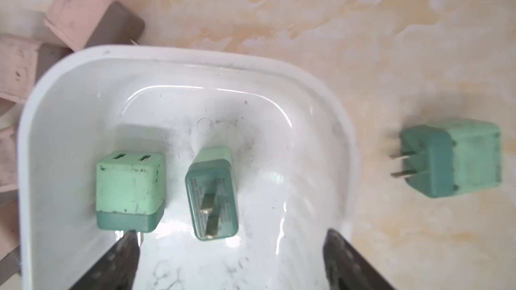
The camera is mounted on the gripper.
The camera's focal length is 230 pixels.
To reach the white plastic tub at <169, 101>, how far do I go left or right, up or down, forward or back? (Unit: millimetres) 49 to the left, 24 up, 95 forward
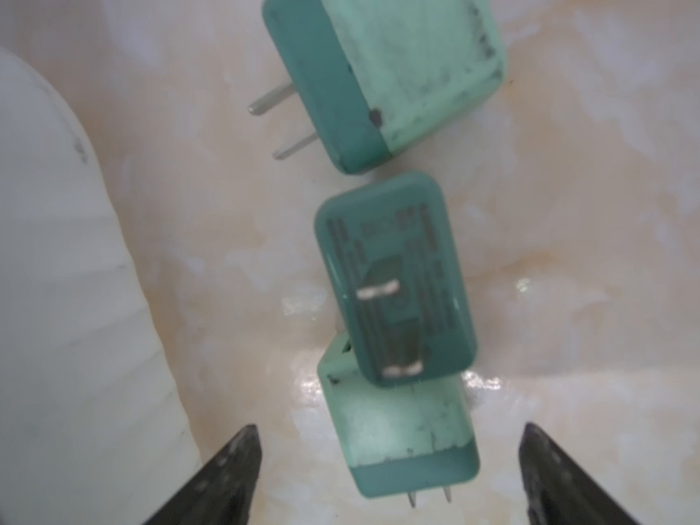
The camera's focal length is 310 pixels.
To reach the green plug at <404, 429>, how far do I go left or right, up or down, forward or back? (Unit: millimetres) 3 to the right, 15 up, 4 back
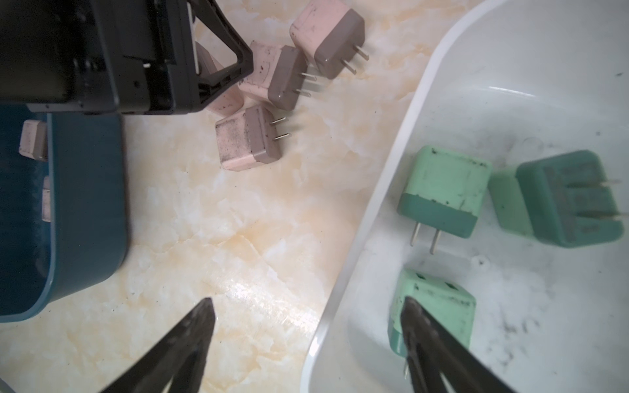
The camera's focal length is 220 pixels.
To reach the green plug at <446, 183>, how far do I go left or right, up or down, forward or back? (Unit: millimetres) 83 to the right, 32 up, 61 forward
